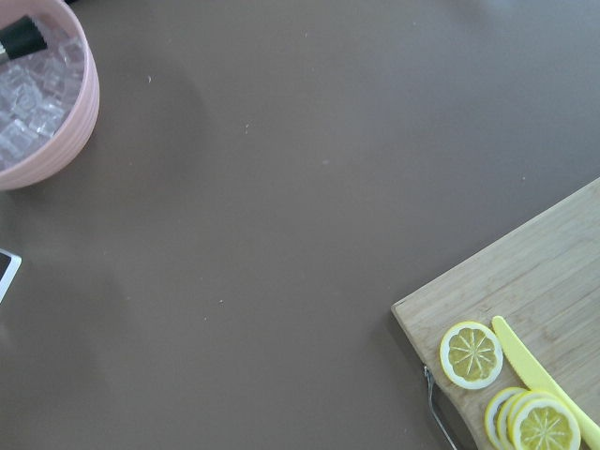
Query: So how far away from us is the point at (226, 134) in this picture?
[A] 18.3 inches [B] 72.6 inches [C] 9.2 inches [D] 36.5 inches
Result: [A]
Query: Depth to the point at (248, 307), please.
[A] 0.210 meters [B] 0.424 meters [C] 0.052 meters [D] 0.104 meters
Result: [B]
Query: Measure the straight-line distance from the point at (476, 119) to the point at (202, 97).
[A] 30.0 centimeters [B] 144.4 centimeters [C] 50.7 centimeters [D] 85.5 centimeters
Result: [A]
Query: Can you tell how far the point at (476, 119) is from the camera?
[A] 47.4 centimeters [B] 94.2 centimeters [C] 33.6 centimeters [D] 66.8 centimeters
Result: [A]
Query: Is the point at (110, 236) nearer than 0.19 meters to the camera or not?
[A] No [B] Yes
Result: [A]
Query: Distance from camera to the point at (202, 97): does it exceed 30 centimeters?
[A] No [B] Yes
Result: [B]
